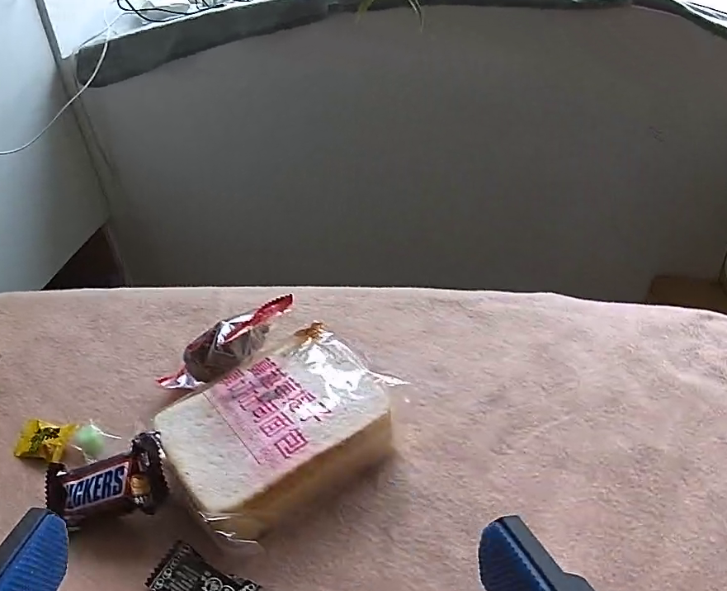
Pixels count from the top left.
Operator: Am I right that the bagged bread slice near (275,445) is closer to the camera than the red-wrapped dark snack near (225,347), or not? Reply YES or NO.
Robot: YES.
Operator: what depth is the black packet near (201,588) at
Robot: 17.8cm.
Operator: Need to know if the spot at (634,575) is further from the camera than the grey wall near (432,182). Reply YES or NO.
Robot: NO.
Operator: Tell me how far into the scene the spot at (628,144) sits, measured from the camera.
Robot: 65.6cm.
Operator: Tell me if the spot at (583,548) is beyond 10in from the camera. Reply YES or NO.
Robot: NO.
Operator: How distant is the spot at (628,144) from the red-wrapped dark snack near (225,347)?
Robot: 66.6cm.
